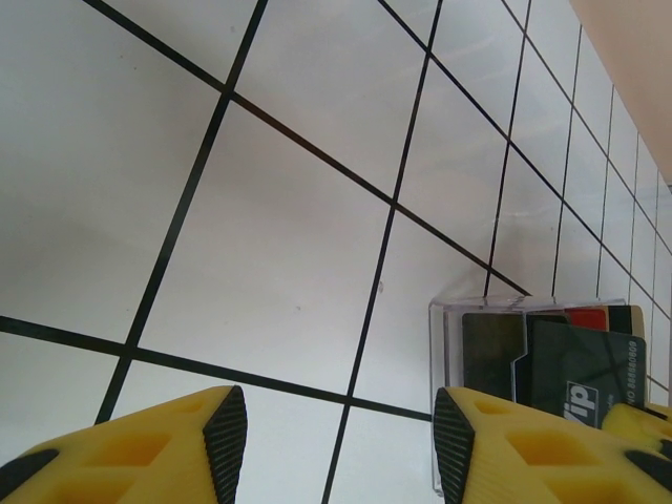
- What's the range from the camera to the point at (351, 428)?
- 0.190 metres
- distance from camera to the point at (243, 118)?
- 0.162 metres
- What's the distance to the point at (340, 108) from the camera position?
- 0.196 metres
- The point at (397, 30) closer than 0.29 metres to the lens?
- Yes
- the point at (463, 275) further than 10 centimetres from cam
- Yes
